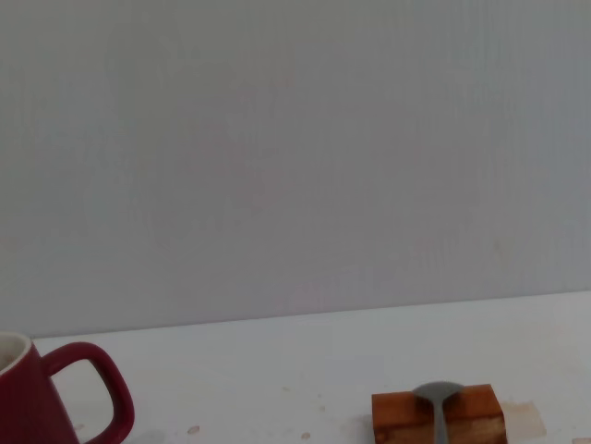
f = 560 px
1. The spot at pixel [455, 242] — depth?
Roughly 0.441 m
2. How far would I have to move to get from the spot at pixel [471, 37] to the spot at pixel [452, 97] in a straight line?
Roughly 0.042 m
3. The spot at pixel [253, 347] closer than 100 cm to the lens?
Yes
